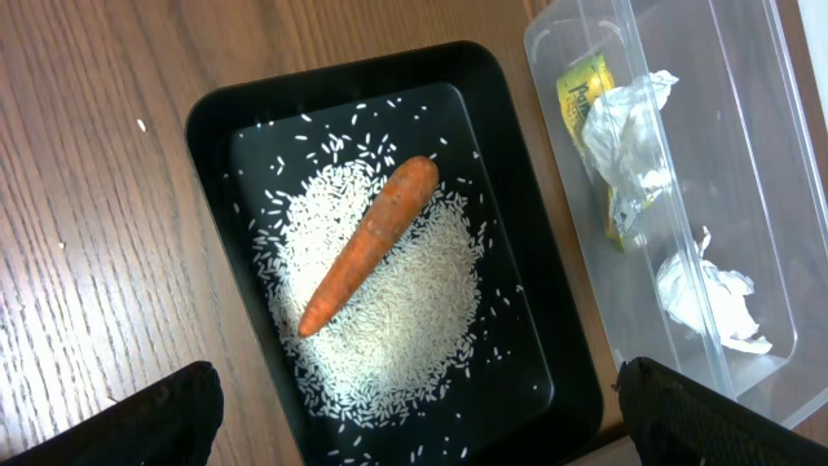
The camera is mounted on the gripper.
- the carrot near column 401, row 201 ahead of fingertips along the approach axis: 0.162 meters
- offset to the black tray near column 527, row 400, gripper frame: 0.080 meters right, 0.170 meters down and 0.149 meters forward
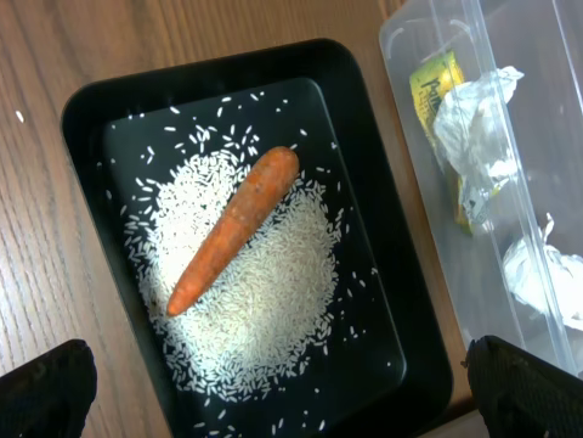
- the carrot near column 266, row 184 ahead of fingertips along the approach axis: 0.165 meters
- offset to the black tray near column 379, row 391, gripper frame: 0.078 meters right, 0.179 meters down and 0.143 meters forward
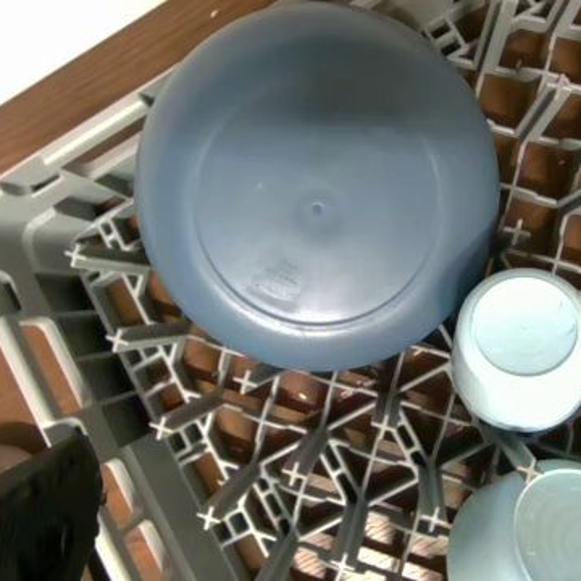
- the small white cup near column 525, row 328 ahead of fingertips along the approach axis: 0.125 meters
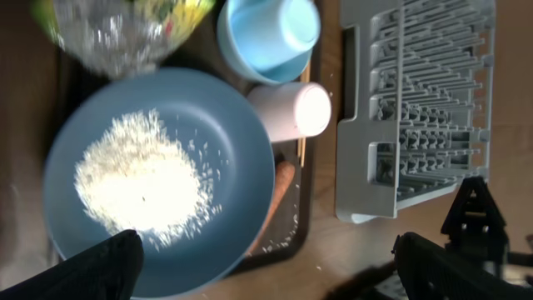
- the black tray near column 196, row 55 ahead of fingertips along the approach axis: 0.234 meters
